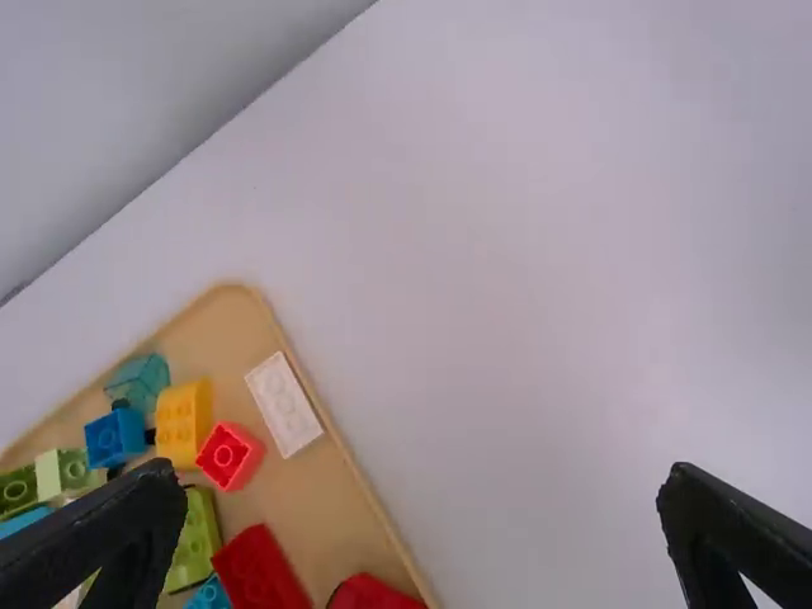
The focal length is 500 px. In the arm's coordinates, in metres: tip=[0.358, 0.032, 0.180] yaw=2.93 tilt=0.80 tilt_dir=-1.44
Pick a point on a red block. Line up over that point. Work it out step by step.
Red block: at (258, 577)
Spot straight below the gripper: (537, 463)
Offset right in the image ≈ -0.165 m
Offset up in the image ≈ -0.065 m
Image right, in the arm's axes = (cos(yaw), sin(yaw)) = (cos(2.93), sin(2.93)) = (-0.978, 0.210)
Image up, in the arm's axes = (-sin(yaw), cos(yaw)) = (-0.210, -0.978)
Move = offset right · image right + offset up · image up = -0.165 · (-0.978, 0.210) + (-0.065) · (-0.210, -0.978) = (0.175, 0.029) m
Goal = tip + move = (0.358, 0.032) + (0.175, 0.029) = (0.533, 0.061) m
Length of the move = √(0.175² + 0.029²) = 0.177 m
Lined up before moving (within 0.02 m)? 0.177 ≥ 0.02, so no
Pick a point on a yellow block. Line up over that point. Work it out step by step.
Yellow block: at (184, 421)
Spot straight below the gripper: (537, 463)
Offset right in the image ≈ -0.229 m
Offset up in the image ≈ 0.028 m
Image right, in the arm's axes = (cos(yaw), sin(yaw)) = (cos(2.93), sin(2.93)) = (-0.978, 0.210)
Image up, in the arm's axes = (-sin(yaw), cos(yaw)) = (-0.210, -0.978)
Move = offset right · image right + offset up · image up = -0.229 · (-0.978, 0.210) + 0.028 · (-0.210, -0.978) = (0.218, -0.075) m
Goal = tip + move = (0.358, 0.032) + (0.218, -0.075) = (0.576, -0.043) m
Length of the move = √(0.218² + (-0.075)²) = 0.231 m
Lined up before moving (within 0.02 m)? 0.231 ≥ 0.02, so no
